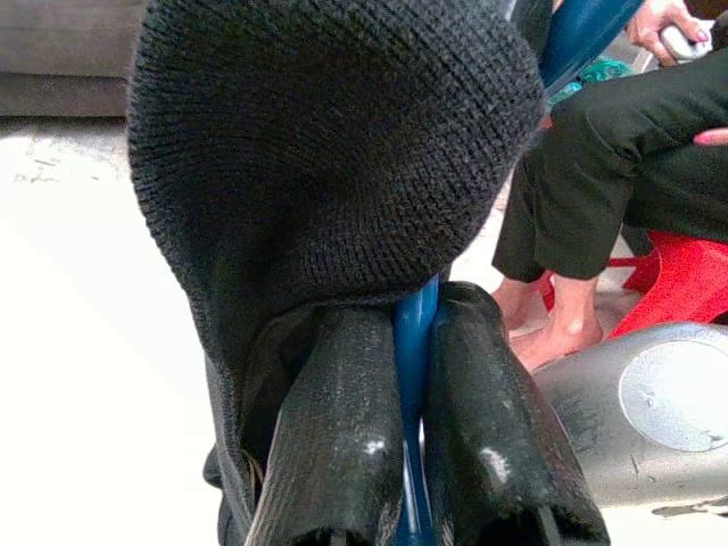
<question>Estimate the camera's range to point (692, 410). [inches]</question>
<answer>Roughly 8.9 inches.</answer>
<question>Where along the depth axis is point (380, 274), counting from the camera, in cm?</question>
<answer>Close to 7.4 centimeters.</answer>
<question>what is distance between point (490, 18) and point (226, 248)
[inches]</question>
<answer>It's about 2.3 inches.</answer>
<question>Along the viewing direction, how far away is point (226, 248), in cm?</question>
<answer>It's 8.7 centimeters away.</answer>
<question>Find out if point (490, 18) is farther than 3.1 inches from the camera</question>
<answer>nope</answer>
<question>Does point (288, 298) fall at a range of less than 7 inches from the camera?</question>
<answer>yep</answer>
